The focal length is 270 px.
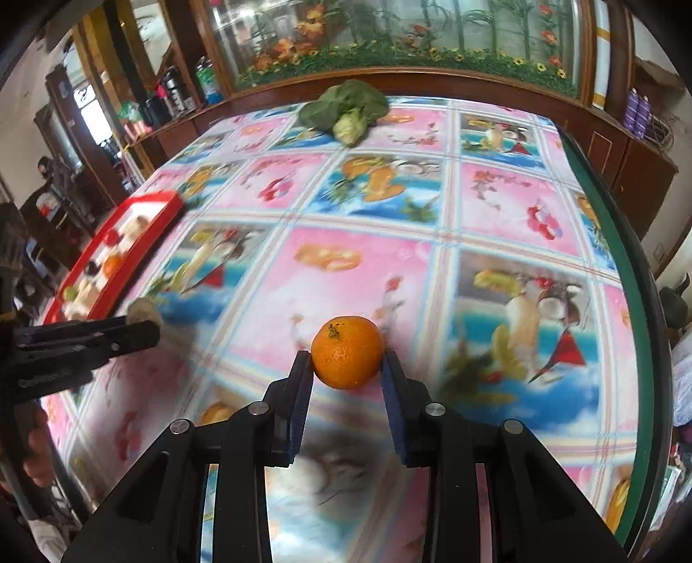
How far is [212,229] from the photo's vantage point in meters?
0.261

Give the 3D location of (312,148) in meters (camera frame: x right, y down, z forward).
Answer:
(-0.045, -0.197, 0.335)

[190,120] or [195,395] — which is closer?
[195,395]

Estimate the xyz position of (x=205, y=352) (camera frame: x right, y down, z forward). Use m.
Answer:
(-0.102, 0.047, 0.174)

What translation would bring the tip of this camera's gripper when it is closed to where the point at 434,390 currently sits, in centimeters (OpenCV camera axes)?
(4.9, 2.0, 0.6)

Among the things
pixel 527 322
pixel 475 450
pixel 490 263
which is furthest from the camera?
pixel 490 263

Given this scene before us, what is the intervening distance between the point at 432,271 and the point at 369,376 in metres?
0.101

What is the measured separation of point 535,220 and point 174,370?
33.5cm

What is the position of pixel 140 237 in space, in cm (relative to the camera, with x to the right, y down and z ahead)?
(-23.6, -5.9, 23.8)

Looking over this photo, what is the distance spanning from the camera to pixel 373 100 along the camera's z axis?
0.293 meters

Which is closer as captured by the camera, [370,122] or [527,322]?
[527,322]

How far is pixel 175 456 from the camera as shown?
0.162ft

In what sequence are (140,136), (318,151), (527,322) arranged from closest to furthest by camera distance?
1. (527,322)
2. (318,151)
3. (140,136)

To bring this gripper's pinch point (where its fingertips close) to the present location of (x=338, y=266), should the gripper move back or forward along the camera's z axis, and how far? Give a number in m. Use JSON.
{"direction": "forward", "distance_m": 0.069}

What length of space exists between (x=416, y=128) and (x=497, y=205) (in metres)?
0.195

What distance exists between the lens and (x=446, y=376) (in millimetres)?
139

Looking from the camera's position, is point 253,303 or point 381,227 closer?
point 253,303

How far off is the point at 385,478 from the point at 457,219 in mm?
200

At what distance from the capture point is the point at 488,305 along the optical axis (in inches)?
6.24

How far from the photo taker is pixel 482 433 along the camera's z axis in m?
0.065

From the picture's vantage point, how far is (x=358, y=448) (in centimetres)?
12.4

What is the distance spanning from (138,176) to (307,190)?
219.9 centimetres

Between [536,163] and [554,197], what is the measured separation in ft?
0.258

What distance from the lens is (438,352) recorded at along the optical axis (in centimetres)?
14.8

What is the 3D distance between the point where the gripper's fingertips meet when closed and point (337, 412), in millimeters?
34

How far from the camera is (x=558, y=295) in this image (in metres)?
0.150

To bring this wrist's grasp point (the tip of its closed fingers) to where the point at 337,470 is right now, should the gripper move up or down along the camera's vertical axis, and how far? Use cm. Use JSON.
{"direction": "down", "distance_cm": 6.0}
